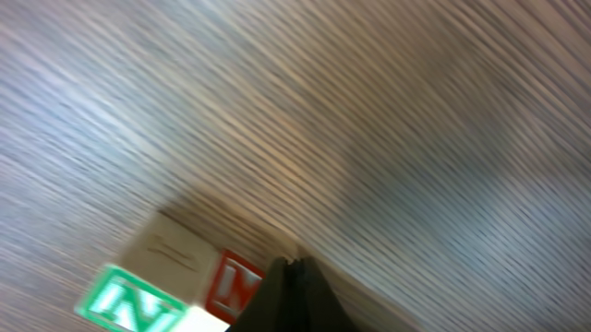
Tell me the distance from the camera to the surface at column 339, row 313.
2.4 inches
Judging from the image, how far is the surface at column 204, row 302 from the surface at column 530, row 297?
5.3 inches
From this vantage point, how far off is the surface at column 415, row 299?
5.2 inches
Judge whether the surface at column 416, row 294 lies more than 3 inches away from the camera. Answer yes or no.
Yes
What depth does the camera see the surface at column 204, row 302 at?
3.9 inches
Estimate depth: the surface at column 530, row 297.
5.0 inches
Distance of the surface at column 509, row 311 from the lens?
5.2 inches
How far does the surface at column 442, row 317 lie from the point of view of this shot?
5.3 inches
